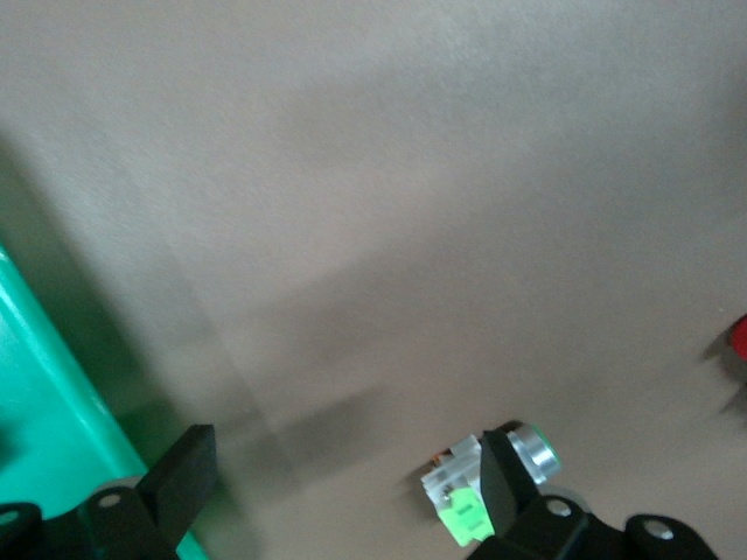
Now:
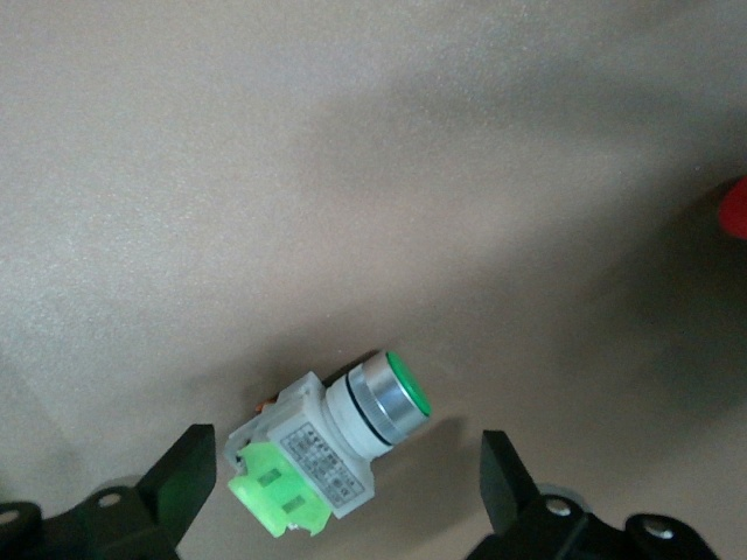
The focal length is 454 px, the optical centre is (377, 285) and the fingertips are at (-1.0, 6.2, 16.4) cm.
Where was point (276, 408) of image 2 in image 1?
[459, 463]
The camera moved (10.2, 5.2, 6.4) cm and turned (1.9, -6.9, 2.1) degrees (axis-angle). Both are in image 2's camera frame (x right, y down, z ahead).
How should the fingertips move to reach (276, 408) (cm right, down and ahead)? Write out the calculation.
Match in image 1: (459, 463)
Lens distortion: small
With the camera's turn undone = (459, 463) rotated by (-1.9, 6.9, -2.1) degrees = (526, 482)
Shift in x = 526 - 276 = 250 px
Pixels from centre = 526 - 377 = 149 px
Depth = (focal length * move right - pixels from centre * move ahead) / shift = (454 * 10.2 - 149 * 6.4) / 250 = (4630.8 - 953.6) / 250 = 3677.2 / 250 = 14.7 cm
Right of the camera = (x - centre x) * depth / focal length = (276 - 377) * 14.7 / 454 = -3.3 cm
Down from the camera = (y - centre y) * depth / focal length = (408 - 285) * 14.7 / 454 = 4.0 cm
Offset = (right, down, depth) - fingertips = (-3.3, 4.0, 14.7) - (-1.0, 6.2, 16.4) = (-2.3, -2.2, -1.7) cm
Would the fingertips close on that exact spot? no
